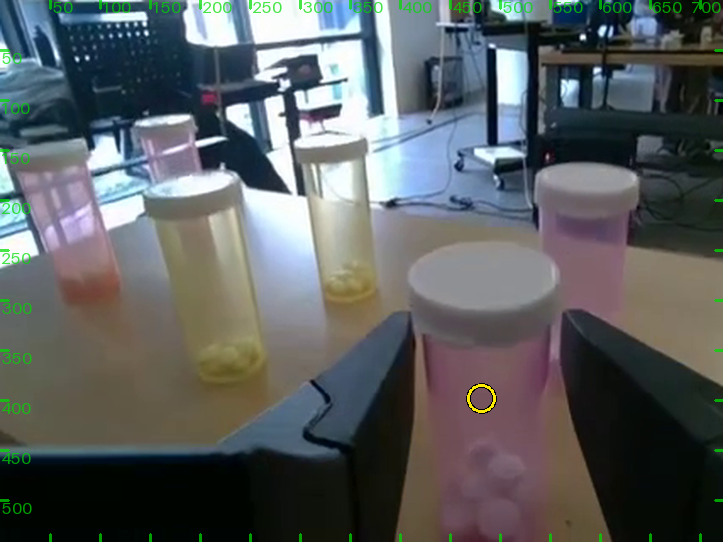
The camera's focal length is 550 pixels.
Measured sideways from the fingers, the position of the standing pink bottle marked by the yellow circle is 0.4 cm left.
